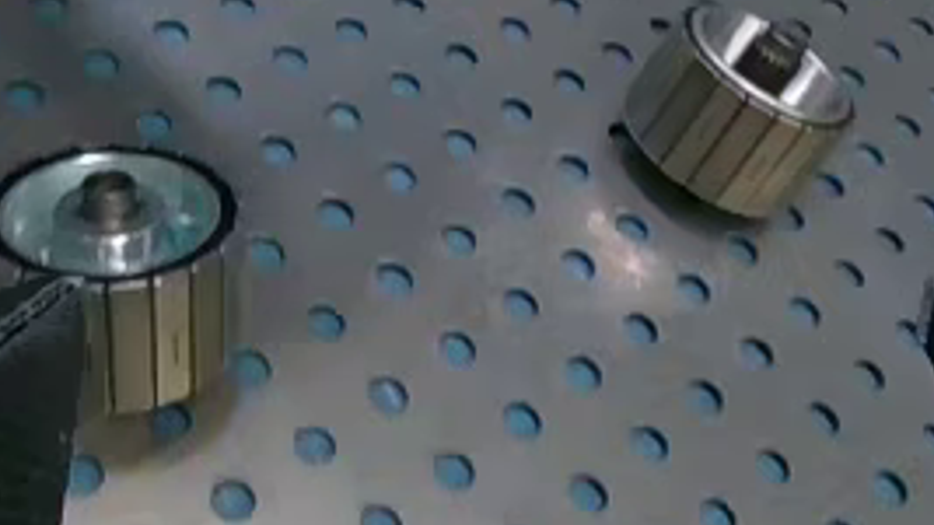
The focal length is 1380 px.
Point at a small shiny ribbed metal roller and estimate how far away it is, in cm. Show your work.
Position in the image: (732, 106)
Endpoints: (678, 185), (798, 25)
Size in pixels = √((798 − 678)² + (185 − 25)²) = 200 px
Real size ≈ 3.6 cm
Depth = focal length × real size / size in pixels = 1380 × 3.6 / 200 = 24.8 cm
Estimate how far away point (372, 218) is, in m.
0.224
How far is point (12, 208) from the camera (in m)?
0.187
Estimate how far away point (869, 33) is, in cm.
29.4
